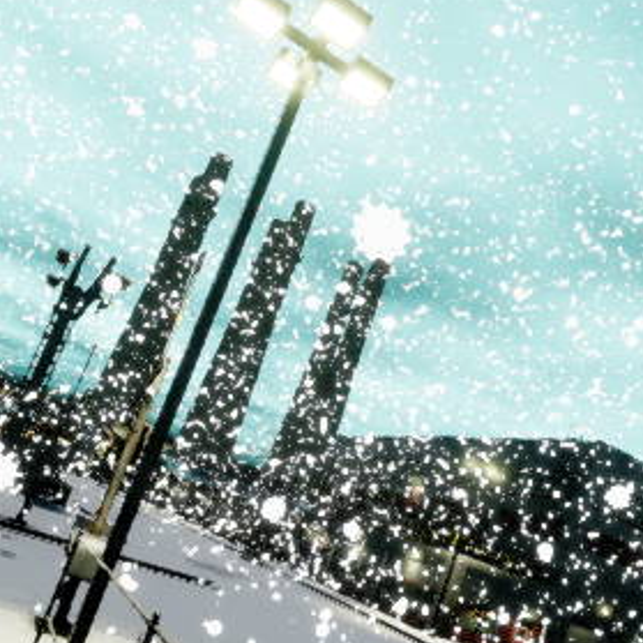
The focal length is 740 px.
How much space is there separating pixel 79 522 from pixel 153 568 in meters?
17.1

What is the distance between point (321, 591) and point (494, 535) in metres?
13.6

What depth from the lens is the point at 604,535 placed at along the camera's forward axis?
45.2 m

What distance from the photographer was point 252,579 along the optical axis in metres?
40.6

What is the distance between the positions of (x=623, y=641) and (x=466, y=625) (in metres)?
12.9

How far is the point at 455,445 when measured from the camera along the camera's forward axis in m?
60.5

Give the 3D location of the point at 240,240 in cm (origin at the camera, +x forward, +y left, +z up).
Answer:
(1088, 106, 104)

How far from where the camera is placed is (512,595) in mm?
41758

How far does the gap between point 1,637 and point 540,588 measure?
38195mm

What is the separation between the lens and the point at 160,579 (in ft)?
89.0

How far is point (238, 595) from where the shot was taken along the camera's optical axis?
30.2m

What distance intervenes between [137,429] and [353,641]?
1794 centimetres

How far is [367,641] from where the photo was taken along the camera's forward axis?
1124 inches

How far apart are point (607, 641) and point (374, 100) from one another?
1755 inches

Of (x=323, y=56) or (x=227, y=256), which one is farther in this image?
(x=323, y=56)

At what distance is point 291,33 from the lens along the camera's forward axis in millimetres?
11666

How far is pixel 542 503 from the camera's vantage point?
4796 cm

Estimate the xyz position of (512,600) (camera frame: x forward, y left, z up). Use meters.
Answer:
(41.72, -11.66, -16.98)

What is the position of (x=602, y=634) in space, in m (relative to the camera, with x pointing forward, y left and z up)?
(44.54, -18.66, -20.77)
